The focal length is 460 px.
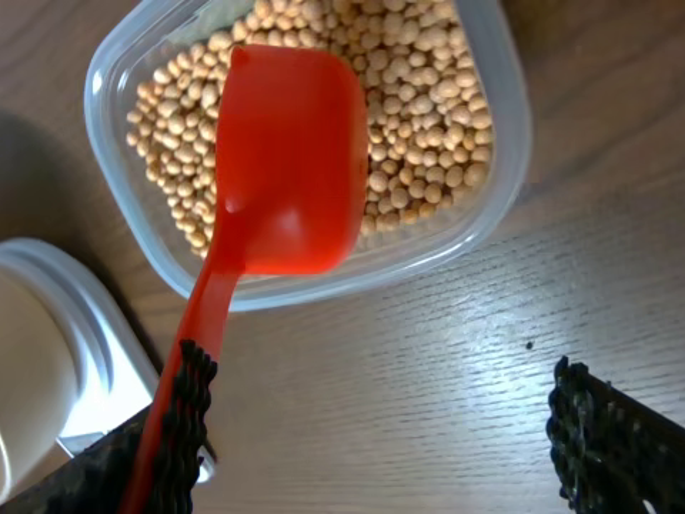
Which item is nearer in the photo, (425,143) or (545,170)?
(425,143)

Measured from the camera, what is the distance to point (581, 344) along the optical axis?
0.700 feet

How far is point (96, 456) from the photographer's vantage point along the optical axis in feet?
0.223

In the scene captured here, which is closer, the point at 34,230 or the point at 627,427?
the point at 627,427

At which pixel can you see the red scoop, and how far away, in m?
(288, 172), 0.129 m

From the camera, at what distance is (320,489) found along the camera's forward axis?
1.071 feet

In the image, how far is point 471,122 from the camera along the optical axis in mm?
151

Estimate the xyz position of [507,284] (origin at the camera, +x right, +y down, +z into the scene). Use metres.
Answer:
(0.079, 0.013, 0.218)

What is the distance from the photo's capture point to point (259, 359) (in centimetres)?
30.4

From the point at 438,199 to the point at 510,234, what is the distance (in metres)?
0.062

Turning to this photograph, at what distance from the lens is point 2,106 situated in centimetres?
31.5

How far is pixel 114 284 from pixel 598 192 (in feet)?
1.016

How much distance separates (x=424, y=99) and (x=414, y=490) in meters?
0.241

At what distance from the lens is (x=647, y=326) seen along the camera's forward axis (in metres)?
0.198

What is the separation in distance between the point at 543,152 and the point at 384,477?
221 mm

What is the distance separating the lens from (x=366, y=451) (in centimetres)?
29.5

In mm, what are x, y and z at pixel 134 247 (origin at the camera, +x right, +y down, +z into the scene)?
(-138, -6, 313)

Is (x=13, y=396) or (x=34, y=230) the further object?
(x=34, y=230)
